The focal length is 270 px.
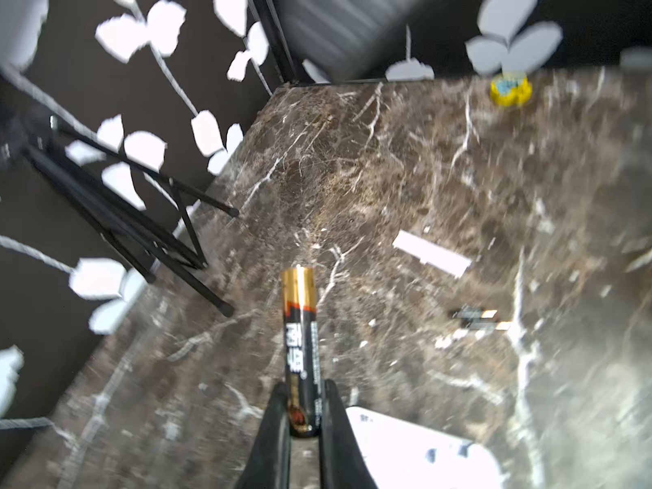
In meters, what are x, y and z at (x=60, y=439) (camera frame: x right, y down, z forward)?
(-0.436, 0.299, 0.412)

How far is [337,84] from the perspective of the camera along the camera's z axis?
0.665m

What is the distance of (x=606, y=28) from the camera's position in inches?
18.40

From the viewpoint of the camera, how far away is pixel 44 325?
1.387 feet

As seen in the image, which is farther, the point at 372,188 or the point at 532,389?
the point at 372,188

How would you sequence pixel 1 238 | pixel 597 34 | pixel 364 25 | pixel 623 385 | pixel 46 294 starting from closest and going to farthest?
pixel 623 385 < pixel 1 238 < pixel 46 294 < pixel 597 34 < pixel 364 25

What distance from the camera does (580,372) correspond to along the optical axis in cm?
29.7

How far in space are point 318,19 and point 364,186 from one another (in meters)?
0.423

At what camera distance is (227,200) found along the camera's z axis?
573mm

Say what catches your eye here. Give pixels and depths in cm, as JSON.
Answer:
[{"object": "alarm", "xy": [413, 448], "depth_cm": 26.2}, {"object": "battery", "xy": [300, 338], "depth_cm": 7.7}]

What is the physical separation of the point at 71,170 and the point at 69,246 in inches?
9.37

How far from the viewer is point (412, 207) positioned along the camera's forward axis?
0.438 meters

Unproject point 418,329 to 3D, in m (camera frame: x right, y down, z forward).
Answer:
(0.111, 0.097, 0.353)

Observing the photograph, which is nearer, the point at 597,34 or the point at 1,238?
the point at 1,238

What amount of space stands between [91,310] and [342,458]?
62.0cm

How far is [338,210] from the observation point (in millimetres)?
475

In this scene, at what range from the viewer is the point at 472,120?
0.484m

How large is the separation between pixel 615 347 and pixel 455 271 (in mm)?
149
